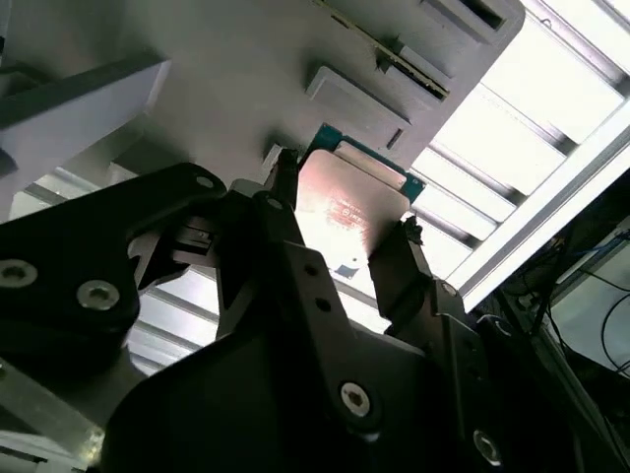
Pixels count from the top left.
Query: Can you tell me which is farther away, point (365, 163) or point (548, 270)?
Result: Point (548, 270)
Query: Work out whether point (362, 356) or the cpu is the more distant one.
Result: The cpu
